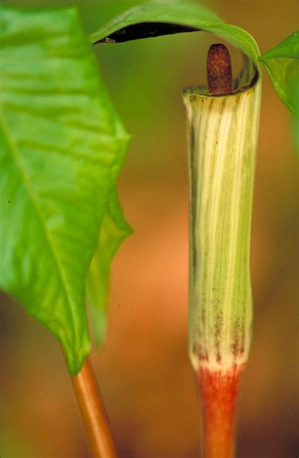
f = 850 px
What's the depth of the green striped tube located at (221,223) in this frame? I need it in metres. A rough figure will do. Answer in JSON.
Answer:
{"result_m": 0.19}
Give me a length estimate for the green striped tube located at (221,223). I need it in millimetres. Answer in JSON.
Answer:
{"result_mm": 62}
